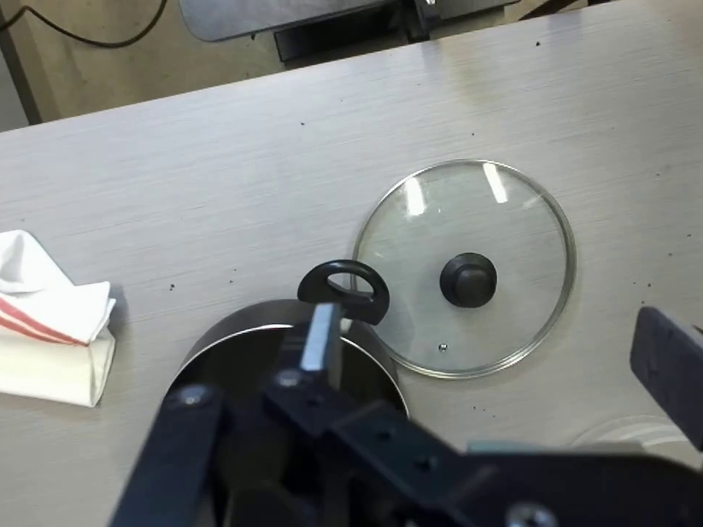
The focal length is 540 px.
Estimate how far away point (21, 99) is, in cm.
116.2
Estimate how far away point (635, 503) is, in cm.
8.5
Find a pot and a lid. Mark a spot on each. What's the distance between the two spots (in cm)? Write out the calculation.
Pot: at (236, 321), depth ≈ 54.1 cm
Lid: at (454, 226), depth ≈ 58.3 cm
Gap across the image ≈ 24.5 cm
Depth gap = 58.3 - 54.1 = 4.2 cm
Straight-line distance = √(gap across the image² + depth gap²) = √(24.5² + 4.2²) = 24.9 cm
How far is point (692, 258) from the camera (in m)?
0.613
